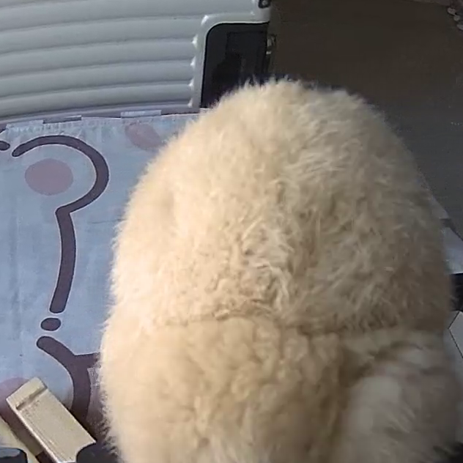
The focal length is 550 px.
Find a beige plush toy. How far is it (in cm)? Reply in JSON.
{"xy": [282, 392], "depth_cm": 8.6}
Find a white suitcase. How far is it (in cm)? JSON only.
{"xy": [124, 9], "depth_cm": 45.5}
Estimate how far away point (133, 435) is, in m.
0.09
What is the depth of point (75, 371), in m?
0.36
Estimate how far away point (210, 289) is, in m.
0.10
